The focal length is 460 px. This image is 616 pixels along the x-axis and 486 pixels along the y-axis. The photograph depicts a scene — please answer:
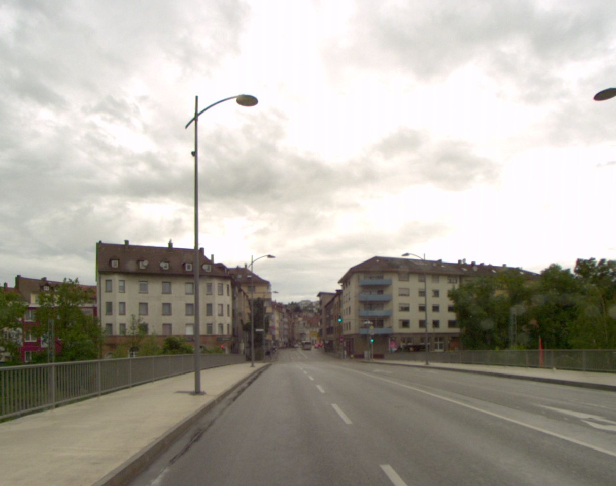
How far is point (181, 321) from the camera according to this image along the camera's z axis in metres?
68.0

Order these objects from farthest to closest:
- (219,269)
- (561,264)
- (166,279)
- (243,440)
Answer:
(561,264) → (219,269) → (166,279) → (243,440)

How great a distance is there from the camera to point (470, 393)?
529 inches

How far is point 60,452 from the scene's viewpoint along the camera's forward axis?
5905mm

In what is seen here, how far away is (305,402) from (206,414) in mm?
3097

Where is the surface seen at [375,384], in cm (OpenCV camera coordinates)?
(250, 524, 1663)

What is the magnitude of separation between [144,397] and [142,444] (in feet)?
21.3

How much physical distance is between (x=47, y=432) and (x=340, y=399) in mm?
7570

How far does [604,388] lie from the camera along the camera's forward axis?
47.9 ft

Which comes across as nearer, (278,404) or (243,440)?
(243,440)

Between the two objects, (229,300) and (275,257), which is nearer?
(275,257)

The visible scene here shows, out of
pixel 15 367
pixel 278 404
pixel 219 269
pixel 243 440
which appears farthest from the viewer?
pixel 219 269

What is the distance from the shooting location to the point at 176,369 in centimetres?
1961

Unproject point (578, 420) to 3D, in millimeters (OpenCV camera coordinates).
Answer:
(5187, 3393, 8639)

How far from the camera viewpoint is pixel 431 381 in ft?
60.3

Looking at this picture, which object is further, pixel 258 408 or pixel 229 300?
pixel 229 300

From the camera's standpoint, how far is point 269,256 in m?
36.1

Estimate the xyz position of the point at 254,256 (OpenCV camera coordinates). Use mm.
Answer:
(-4253, 1098, 36110)

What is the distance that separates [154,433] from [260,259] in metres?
28.7

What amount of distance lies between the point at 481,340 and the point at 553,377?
176 ft

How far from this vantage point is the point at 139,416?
29.5 ft

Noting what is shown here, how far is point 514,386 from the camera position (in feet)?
52.6

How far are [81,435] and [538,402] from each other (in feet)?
35.1
